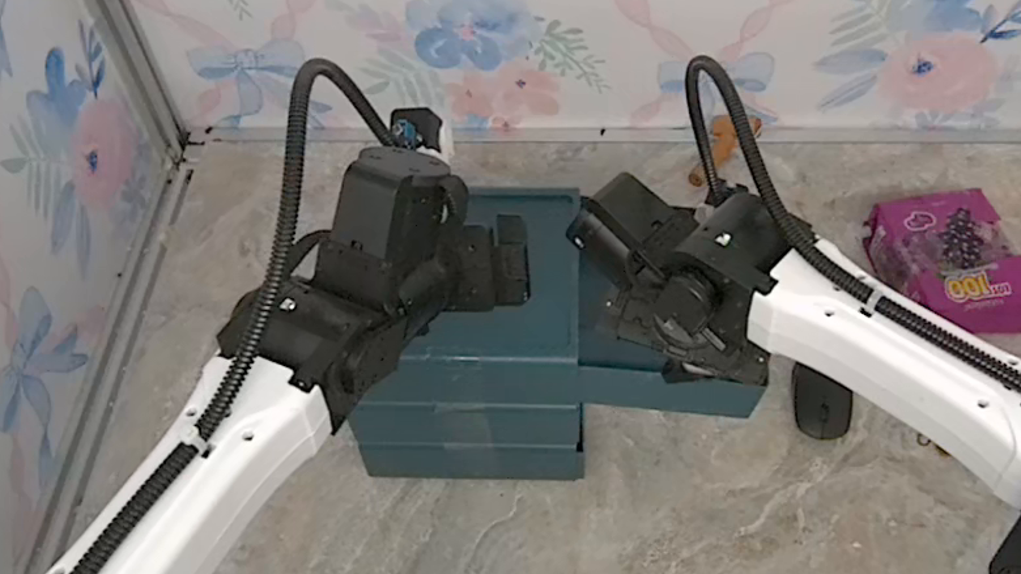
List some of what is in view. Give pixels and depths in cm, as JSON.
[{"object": "teal drawer cabinet", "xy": [484, 396], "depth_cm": 81.9}]
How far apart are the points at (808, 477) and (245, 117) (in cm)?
82.1
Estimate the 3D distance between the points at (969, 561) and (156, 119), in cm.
104.7
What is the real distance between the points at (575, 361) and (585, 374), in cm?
2.1
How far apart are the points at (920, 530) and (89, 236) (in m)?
0.929
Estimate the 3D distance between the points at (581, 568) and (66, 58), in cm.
74.8
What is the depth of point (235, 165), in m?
1.213
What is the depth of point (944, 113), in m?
1.258
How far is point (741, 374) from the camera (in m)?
0.774
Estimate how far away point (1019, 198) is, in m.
1.181
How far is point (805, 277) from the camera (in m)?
0.570
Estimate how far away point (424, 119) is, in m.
0.684
